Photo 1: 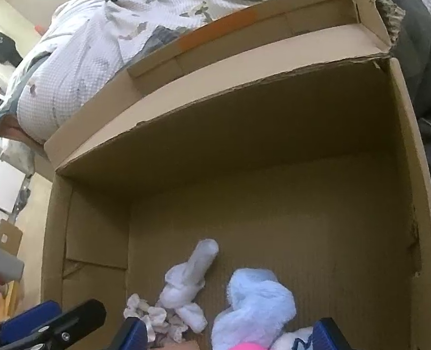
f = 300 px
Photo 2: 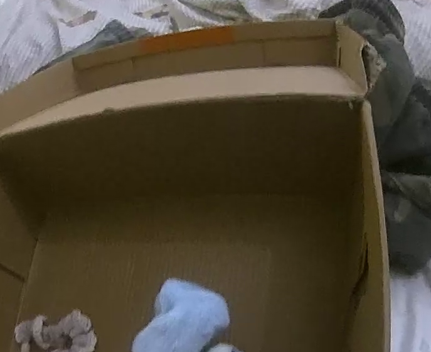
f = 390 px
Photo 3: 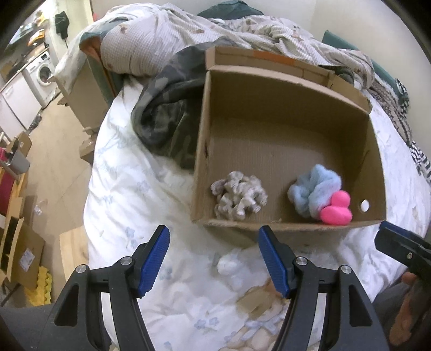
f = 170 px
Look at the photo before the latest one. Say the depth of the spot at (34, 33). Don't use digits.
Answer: twenty-two inches
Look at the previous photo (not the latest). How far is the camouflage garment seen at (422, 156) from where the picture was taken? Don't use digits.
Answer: eleven inches
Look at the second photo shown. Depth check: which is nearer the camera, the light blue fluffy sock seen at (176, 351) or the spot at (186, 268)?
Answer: the light blue fluffy sock seen at (176, 351)
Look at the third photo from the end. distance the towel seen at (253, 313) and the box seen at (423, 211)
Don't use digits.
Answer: four inches
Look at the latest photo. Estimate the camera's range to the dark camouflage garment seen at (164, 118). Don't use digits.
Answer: ten inches
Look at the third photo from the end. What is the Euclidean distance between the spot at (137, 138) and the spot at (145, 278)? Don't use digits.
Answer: six inches
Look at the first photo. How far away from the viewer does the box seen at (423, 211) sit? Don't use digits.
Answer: four inches
